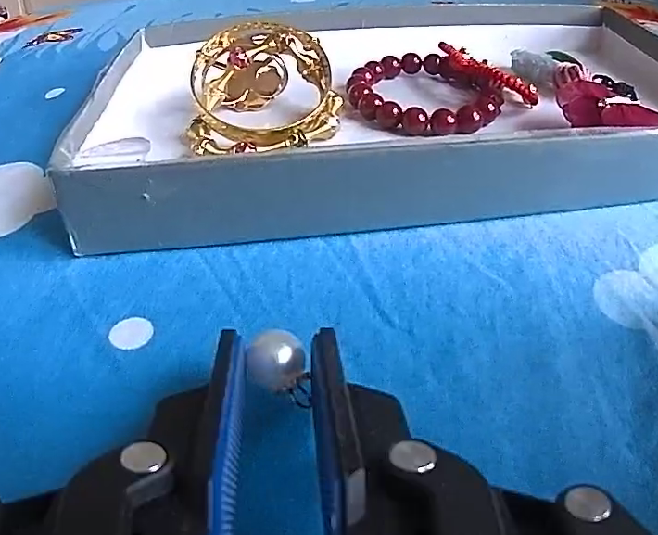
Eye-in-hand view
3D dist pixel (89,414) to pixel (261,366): 4.7 cm
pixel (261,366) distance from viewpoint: 12.5 cm
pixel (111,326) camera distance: 15.5 cm
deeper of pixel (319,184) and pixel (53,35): Pixel (53,35)
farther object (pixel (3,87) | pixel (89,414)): Pixel (3,87)
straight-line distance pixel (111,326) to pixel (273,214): 6.0 cm
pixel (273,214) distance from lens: 17.7 cm
